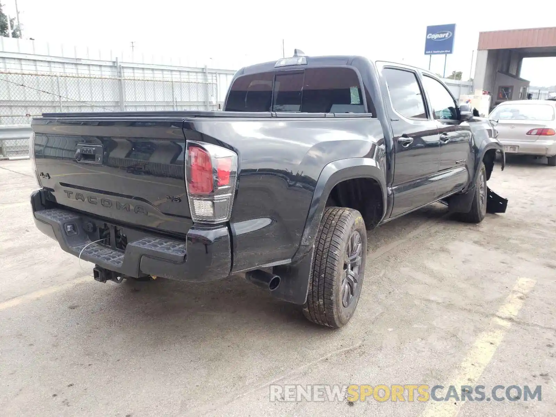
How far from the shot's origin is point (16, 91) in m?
11.3

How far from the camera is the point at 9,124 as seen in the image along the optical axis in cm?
1145

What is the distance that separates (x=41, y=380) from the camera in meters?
2.60

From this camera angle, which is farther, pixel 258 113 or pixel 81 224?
pixel 81 224

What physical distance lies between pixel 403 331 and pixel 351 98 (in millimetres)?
1874

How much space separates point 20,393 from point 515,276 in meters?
4.04

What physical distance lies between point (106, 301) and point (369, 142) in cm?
244

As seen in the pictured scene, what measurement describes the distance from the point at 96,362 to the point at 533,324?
3048 mm

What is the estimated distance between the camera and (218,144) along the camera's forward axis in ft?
7.21

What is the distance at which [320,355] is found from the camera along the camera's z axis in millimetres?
2859

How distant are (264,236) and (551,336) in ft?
7.18

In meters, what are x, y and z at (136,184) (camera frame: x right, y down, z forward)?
(-0.81, -0.14, 2.53)

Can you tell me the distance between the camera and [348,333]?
3.14 meters

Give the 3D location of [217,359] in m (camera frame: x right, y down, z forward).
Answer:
(-0.38, 0.96, 2.81)

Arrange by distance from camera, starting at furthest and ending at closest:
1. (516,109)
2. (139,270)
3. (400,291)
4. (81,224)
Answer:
(516,109) > (400,291) > (81,224) > (139,270)

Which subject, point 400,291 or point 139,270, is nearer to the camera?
point 139,270

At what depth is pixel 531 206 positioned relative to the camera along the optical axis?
6.95m

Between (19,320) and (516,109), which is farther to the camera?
(516,109)

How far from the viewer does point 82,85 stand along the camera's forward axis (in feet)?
40.5

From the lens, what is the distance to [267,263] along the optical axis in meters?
2.57

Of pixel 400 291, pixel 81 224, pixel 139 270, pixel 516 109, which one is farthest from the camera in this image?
pixel 516 109

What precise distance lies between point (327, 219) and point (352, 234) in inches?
9.8

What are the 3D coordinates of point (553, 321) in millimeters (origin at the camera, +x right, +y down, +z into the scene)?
(2041, 840, 3289)
